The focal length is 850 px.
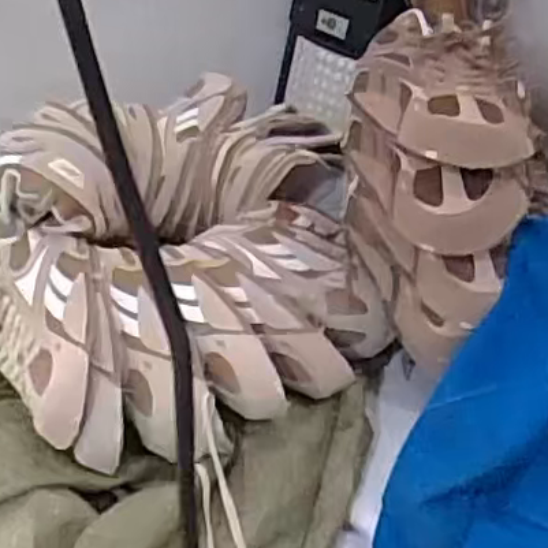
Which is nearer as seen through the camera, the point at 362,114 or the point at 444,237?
the point at 444,237

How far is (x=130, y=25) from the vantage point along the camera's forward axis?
1.54 metres

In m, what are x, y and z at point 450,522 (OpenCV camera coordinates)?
(0.148, 0.208, 0.732)

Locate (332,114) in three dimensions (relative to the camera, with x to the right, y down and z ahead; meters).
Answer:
(0.088, -0.238, 1.259)

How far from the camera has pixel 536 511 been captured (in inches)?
28.06

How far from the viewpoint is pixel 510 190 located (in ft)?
2.29

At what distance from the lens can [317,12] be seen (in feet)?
4.16

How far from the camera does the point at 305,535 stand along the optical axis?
768 mm

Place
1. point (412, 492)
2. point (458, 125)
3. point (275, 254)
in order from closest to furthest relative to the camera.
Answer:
point (458, 125) < point (412, 492) < point (275, 254)

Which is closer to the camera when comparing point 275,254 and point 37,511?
point 37,511

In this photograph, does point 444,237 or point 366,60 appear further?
point 366,60

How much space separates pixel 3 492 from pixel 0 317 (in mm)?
159

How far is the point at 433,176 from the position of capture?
0.69 meters

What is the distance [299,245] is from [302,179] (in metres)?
0.18

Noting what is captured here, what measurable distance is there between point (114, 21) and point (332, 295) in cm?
88.6

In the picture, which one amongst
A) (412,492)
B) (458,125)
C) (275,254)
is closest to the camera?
(458,125)

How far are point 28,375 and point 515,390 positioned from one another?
424 millimetres

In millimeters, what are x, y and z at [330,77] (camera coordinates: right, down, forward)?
(86, -302, 1294)

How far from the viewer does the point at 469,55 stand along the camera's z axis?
2.479 ft

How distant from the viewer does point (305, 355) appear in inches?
32.11

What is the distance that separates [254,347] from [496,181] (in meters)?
0.26

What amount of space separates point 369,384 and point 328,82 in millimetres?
544

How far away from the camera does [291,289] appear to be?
862mm
